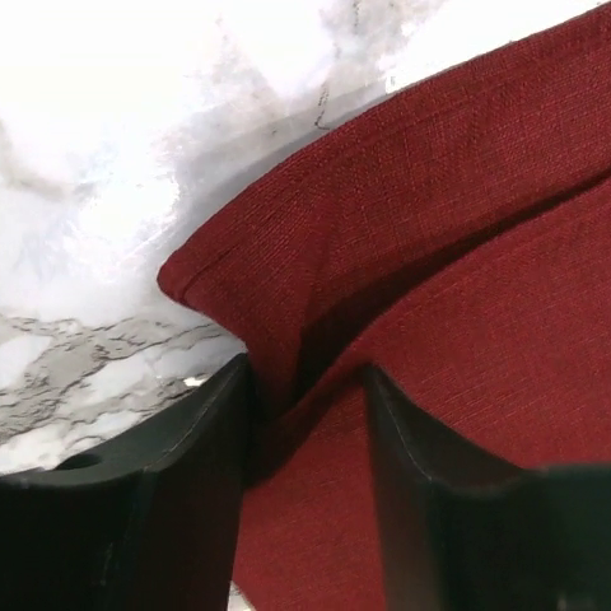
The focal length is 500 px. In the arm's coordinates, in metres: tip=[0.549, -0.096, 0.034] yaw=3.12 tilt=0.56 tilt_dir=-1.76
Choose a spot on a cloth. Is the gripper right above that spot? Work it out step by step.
Cloth: at (490, 255)
Where the gripper would land: (305, 369)
Offset right in the picture ~ 0.054 m
Offset up in the picture ~ 0.034 m
Picture right, in the arm's axes = (cos(yaw), sin(yaw)) = (cos(3.12), sin(3.12)) = (-1.000, 0.022)
Picture up, in the arm's axes = (-sin(yaw), cos(yaw)) = (-0.022, -1.000)
Move = offset right * picture right + offset up * picture up = 0.054 * (-1.000, 0.022) + 0.034 * (-0.022, -1.000) = (-0.055, -0.033) m
New position = tip + move = (0.549, -0.096) + (-0.055, -0.033) = (0.494, -0.129) m
Distance to move = sqrt((-0.055)**2 + (-0.033)**2) = 0.064 m
Lined up (within 0.02 m)? 0.064 >= 0.02, so no
